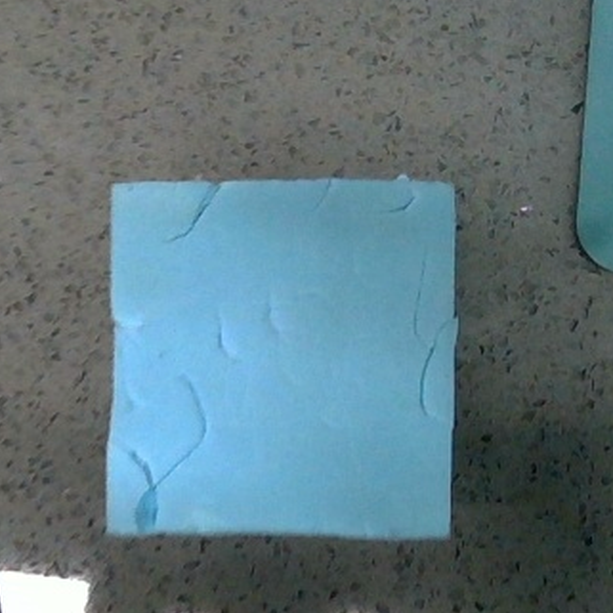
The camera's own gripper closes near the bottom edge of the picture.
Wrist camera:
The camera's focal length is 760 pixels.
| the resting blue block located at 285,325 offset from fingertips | 0 centimetres to the left, 2 centimetres up and 4 centimetres forward. |
